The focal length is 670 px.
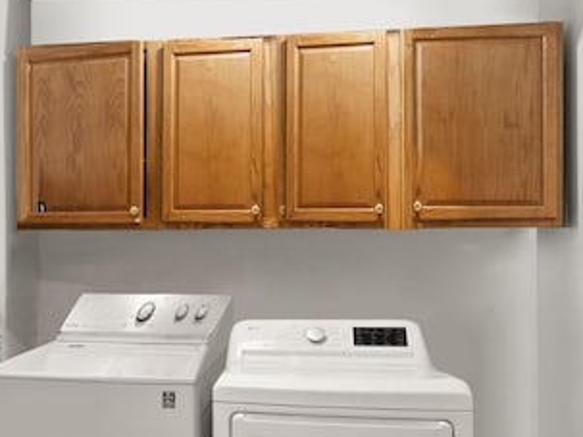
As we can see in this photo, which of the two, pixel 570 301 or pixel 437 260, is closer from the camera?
pixel 570 301

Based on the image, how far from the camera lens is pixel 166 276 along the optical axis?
287 cm

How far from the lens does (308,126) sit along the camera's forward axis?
2447 millimetres

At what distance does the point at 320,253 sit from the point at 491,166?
31.6 inches

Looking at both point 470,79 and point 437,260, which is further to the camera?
point 437,260

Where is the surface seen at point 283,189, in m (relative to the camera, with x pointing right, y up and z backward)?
(-0.03, 0.10, -2.46)

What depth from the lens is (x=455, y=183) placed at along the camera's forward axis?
2377 millimetres

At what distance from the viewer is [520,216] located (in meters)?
2.34

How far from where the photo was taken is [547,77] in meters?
2.35

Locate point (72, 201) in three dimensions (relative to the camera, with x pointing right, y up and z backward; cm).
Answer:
(-84, 7, -249)

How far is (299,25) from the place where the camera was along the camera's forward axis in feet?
9.50

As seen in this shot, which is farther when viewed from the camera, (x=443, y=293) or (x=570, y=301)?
(x=443, y=293)

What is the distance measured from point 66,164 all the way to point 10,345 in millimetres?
768

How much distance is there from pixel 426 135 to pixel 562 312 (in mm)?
770

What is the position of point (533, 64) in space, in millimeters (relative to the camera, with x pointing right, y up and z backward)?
(807, 514, -2359)

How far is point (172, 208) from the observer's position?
8.15 ft

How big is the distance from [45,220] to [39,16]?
1000 millimetres

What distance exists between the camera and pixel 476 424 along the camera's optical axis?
108 inches

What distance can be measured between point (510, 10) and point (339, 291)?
1.32 m

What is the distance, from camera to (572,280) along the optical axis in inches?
89.7

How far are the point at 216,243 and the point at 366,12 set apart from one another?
115 centimetres
